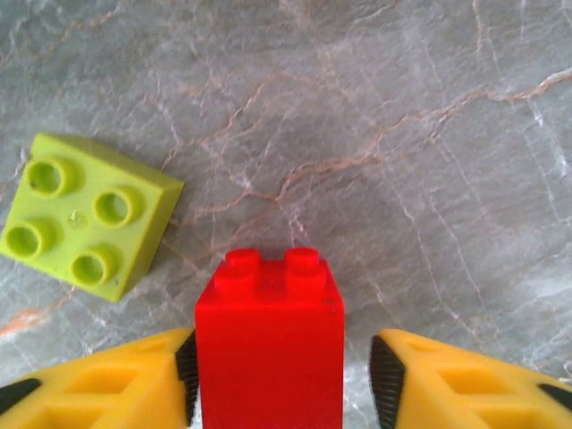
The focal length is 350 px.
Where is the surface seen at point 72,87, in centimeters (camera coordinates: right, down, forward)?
(-5.7, -3.5, 9.6)

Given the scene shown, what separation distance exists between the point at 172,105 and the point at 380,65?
0.058 m

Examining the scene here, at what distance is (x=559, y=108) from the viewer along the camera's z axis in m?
0.096

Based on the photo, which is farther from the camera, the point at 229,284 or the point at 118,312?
the point at 118,312

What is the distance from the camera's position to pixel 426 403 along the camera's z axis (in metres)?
0.061

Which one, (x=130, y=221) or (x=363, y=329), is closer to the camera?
(x=130, y=221)

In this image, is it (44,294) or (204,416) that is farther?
(44,294)

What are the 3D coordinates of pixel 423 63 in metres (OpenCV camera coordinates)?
(0.038, -0.041, 0.094)

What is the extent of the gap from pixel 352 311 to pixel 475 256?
0.130 feet

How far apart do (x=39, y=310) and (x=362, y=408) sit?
0.106 meters

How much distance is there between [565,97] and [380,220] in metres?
0.060

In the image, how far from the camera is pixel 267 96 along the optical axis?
0.096m

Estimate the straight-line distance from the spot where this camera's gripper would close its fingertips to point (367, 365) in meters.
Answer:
0.033

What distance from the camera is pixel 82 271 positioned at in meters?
0.084

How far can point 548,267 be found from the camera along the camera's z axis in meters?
0.104

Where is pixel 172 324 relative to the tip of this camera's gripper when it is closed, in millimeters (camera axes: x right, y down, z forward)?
(-35, -1, 14)

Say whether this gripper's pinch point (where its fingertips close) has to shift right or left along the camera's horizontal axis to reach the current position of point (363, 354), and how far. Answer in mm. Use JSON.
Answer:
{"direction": "right", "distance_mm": 24}

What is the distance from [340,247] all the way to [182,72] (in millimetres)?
66

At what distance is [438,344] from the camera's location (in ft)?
0.259

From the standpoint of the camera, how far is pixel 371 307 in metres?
0.106

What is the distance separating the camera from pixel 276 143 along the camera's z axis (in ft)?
0.322

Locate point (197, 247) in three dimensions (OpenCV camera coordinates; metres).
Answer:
(-0.025, 0.009, 0.103)

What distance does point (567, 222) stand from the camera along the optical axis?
0.101 metres

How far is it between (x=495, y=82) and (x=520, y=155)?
0.022 meters
